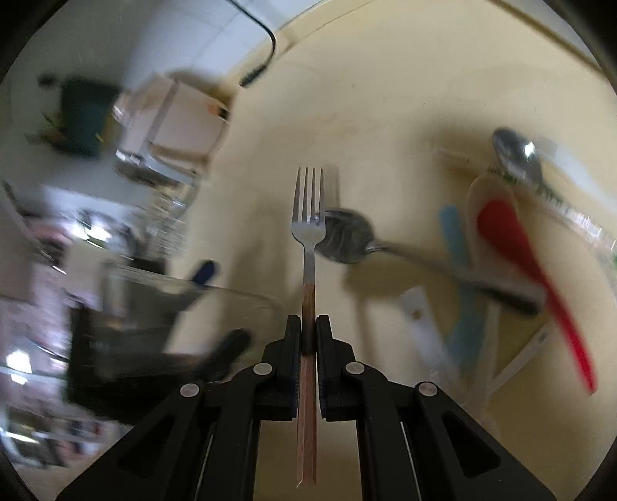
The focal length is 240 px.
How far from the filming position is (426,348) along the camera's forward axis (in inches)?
5.01

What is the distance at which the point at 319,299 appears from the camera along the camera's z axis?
0.621ft

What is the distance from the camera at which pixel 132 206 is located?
520 mm

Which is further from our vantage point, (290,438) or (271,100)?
(271,100)

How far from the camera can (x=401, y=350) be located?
13.8 centimetres

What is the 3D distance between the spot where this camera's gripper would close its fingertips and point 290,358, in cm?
4.5

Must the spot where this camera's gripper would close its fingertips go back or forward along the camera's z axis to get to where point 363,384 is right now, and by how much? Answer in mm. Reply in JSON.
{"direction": "back", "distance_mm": 60}

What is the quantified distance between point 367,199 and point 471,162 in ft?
0.276

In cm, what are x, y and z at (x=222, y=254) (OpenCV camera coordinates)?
(-11.2, -1.4, 30.7)

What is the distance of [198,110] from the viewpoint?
0.335 metres

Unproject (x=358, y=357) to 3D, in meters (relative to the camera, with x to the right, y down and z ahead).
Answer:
(0.037, 0.065, 0.158)

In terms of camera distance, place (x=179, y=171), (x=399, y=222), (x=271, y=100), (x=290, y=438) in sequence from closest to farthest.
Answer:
1. (x=399, y=222)
2. (x=290, y=438)
3. (x=271, y=100)
4. (x=179, y=171)

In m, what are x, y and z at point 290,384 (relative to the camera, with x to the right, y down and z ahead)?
(-0.005, 0.040, 0.072)

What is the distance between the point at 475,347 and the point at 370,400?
91mm

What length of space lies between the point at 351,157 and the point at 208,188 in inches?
11.55

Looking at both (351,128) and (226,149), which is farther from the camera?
(226,149)

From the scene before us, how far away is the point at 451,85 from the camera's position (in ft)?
0.417

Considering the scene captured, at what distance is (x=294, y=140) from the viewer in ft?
0.801

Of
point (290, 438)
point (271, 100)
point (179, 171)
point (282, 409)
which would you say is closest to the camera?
point (282, 409)

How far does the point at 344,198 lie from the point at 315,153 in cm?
6.7

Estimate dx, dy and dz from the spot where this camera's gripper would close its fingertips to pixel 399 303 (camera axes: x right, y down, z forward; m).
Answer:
(0.059, -0.011, 0.016)

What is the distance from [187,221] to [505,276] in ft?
1.627

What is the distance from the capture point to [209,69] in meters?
0.339

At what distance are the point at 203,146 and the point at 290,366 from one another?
443 millimetres

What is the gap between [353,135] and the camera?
0.191 metres

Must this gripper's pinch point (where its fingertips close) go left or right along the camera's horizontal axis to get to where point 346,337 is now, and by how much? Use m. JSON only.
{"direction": "right", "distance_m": 0.028}
